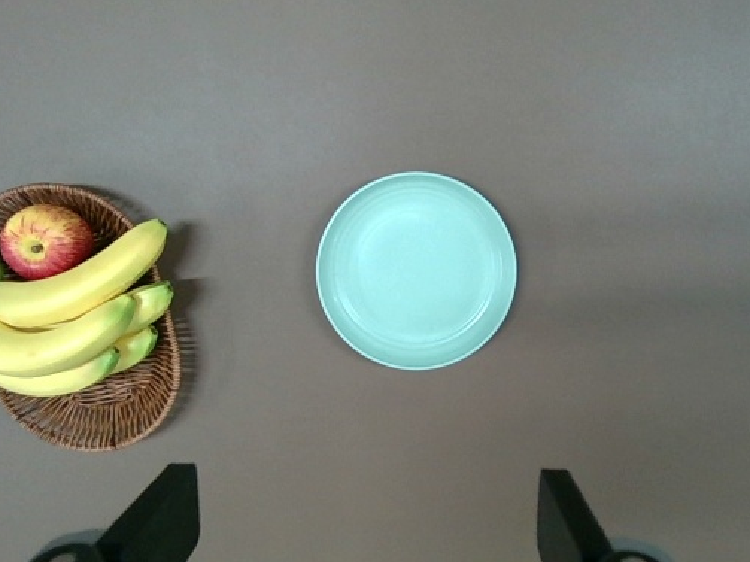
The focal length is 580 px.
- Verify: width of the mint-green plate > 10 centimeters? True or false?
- True
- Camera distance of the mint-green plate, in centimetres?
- 59.1 centimeters
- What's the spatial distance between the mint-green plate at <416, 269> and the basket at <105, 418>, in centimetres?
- 37.0 centimeters
